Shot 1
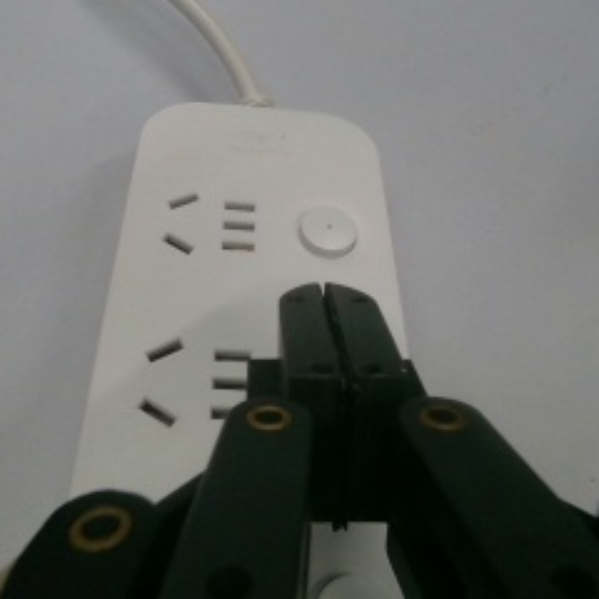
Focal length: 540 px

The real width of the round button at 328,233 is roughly 1.4 cm.
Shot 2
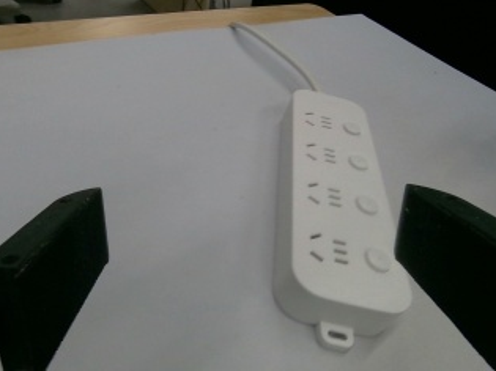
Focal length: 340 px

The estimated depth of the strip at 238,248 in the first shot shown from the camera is 13.1 cm.
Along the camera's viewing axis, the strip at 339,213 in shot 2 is 21.3 cm out.
